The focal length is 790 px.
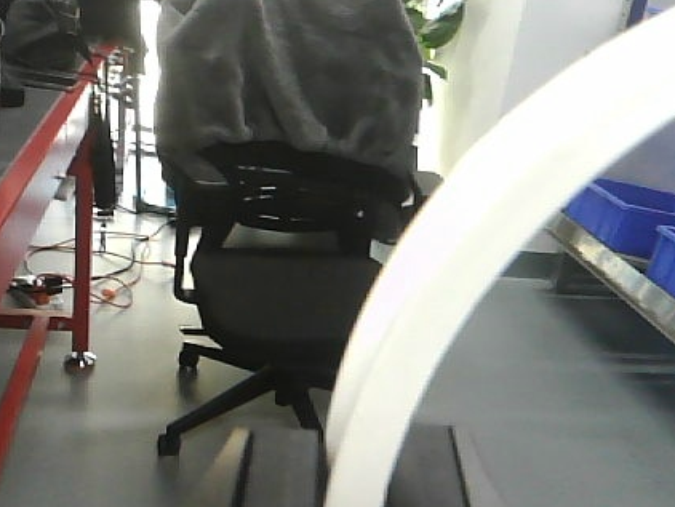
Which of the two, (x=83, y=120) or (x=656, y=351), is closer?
(x=83, y=120)

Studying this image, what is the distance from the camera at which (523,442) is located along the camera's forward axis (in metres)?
2.021

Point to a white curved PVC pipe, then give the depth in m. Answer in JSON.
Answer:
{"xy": [483, 211], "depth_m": 0.083}

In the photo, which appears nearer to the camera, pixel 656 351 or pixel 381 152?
pixel 381 152

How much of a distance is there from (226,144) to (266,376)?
548 millimetres

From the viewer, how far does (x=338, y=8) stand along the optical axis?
184.5 centimetres

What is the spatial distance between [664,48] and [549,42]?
8.807 ft

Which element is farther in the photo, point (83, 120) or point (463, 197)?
point (83, 120)

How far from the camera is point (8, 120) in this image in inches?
53.24

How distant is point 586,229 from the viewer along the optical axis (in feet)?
8.193

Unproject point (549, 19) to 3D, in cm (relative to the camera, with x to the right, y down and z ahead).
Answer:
(68.4, -75.4, 257.4)

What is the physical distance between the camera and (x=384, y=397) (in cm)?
8.6

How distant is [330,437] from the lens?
92mm

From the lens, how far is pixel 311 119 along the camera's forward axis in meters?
1.870

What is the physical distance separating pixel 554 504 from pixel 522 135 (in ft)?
6.191

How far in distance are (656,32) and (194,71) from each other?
5.717 ft

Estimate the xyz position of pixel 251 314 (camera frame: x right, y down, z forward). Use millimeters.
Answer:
(-174, 124, 1615)

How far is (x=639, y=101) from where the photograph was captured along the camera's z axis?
0.081 m
